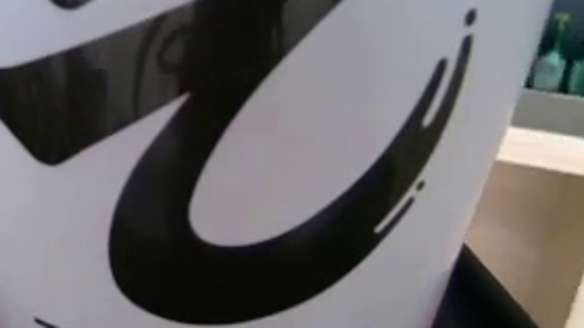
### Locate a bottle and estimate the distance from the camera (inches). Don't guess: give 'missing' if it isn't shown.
(220, 149), 2.4 inches

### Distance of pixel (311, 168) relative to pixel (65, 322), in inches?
1.2 inches

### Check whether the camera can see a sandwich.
No

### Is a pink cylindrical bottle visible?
No

